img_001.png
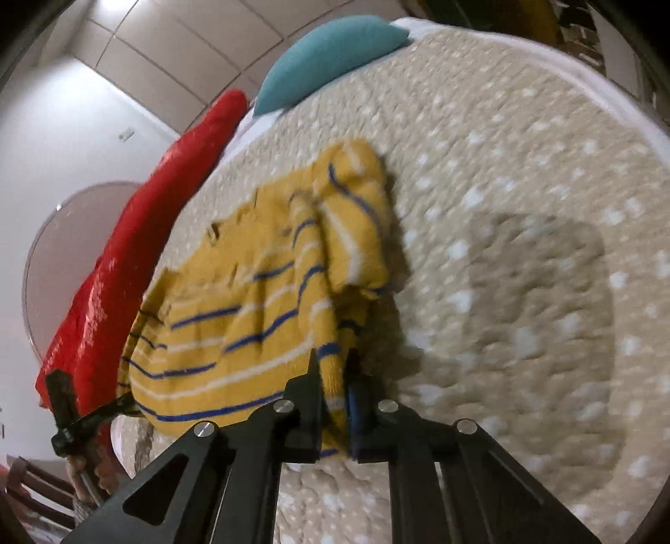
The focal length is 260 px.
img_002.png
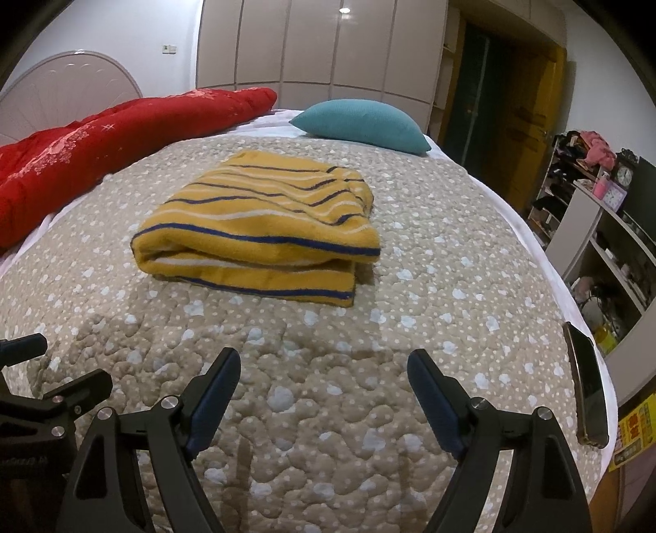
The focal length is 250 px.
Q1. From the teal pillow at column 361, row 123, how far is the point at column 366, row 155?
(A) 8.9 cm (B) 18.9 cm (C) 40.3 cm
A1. (B) 18.9 cm

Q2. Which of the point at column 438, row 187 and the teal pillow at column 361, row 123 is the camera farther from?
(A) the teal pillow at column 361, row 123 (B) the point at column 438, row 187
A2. (A) the teal pillow at column 361, row 123

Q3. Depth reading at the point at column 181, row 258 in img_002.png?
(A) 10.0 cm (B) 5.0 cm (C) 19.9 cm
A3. (C) 19.9 cm

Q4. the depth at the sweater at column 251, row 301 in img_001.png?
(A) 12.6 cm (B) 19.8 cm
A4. (B) 19.8 cm

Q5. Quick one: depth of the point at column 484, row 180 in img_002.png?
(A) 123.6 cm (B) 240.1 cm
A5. (B) 240.1 cm

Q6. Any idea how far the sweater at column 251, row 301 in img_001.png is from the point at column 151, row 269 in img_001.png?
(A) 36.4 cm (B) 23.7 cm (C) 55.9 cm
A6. (C) 55.9 cm

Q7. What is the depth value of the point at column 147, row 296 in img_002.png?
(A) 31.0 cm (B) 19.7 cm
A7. (B) 19.7 cm

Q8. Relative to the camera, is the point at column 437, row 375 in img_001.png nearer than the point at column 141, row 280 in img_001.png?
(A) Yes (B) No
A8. (A) Yes

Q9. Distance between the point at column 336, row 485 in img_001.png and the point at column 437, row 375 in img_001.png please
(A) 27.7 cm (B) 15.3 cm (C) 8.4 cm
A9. (C) 8.4 cm

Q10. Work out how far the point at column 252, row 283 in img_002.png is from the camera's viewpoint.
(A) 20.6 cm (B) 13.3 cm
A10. (A) 20.6 cm

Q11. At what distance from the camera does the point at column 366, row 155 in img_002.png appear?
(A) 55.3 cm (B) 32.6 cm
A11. (A) 55.3 cm

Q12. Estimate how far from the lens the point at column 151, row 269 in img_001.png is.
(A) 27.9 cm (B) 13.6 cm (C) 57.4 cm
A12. (C) 57.4 cm

